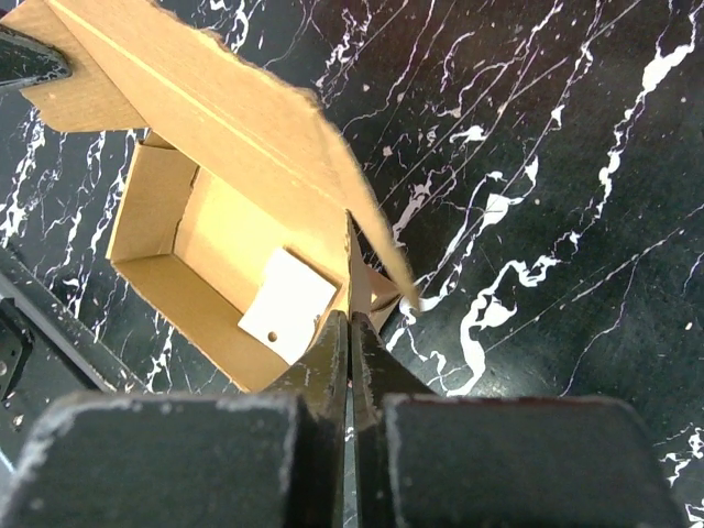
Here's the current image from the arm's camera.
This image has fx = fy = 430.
By what amount is the spot at column 210, row 284 deeper than the spot at column 624, row 186?
0.096 meters.
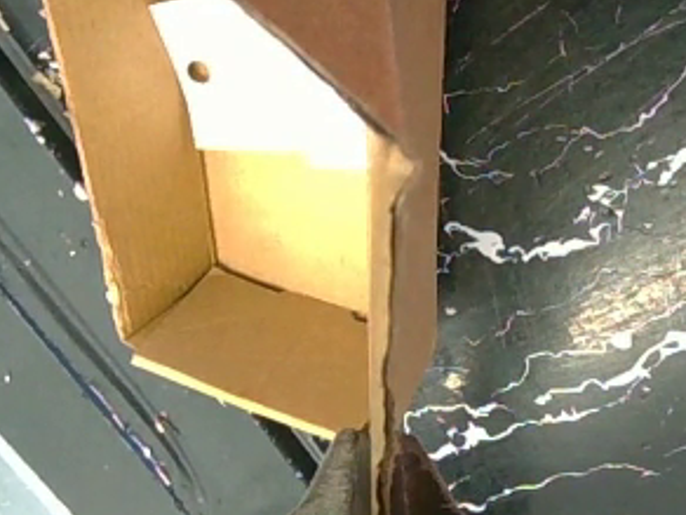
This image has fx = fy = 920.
By what amount is the spot at column 78, row 344 deeper than the spot at column 560, row 22?
0.109 meters.
